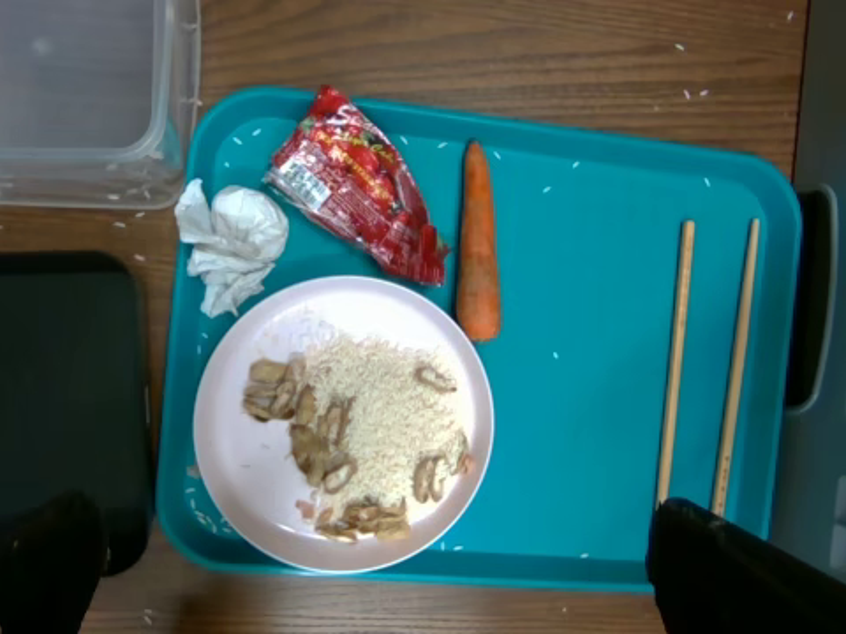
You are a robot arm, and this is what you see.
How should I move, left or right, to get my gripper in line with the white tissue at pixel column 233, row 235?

left

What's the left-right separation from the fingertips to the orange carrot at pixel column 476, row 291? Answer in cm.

right by 6.1 centimeters

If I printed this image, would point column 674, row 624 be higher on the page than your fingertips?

no

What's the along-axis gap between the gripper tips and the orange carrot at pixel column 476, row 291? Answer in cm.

approx. 25.7 centimeters

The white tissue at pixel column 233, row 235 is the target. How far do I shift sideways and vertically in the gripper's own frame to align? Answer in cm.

left by 8.4 centimeters, then down by 3.0 centimeters

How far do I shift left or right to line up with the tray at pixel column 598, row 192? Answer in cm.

right by 15.0 centimeters

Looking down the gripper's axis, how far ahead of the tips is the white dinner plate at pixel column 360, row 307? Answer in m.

approx. 0.259 meters

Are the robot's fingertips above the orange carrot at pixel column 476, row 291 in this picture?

no

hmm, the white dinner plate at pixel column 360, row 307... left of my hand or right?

left

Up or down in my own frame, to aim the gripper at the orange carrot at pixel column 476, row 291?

down

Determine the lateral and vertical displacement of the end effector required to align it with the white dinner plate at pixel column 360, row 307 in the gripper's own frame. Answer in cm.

left by 1.2 centimeters, then down by 8.1 centimeters

